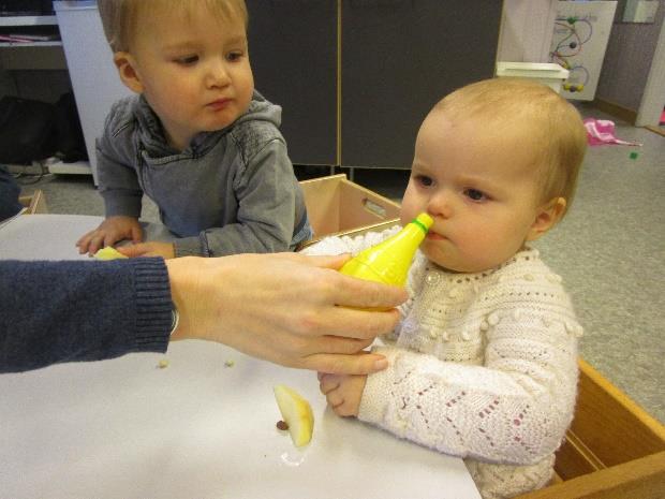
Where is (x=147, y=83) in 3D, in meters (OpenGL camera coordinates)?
(-0.30, 0.27, -0.77)

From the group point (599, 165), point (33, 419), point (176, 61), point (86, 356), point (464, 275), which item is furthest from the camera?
point (599, 165)

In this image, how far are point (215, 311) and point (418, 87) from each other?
1684 millimetres

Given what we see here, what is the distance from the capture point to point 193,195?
841mm

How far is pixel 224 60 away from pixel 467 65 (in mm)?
1333

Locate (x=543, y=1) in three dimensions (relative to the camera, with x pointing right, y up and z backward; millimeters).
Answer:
(981, 1154, -2230)

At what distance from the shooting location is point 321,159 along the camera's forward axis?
2.10 metres

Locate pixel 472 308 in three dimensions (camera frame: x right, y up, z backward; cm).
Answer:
(16, -7, -54)

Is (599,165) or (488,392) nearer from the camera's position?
(488,392)

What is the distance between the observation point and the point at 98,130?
2.14 metres

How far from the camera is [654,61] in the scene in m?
3.10

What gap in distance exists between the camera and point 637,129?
3246 mm

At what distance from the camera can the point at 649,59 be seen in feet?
10.7

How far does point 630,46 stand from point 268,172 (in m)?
3.79

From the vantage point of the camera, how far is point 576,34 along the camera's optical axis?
3574 mm

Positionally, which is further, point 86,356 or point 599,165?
point 599,165

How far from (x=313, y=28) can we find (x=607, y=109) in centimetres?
287

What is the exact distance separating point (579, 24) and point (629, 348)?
315 centimetres

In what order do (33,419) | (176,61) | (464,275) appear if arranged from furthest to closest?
(176,61) → (464,275) → (33,419)

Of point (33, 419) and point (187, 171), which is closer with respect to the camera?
point (33, 419)

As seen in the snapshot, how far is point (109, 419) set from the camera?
456 millimetres

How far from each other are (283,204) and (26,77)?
2.51 meters

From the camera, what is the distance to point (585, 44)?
3572mm
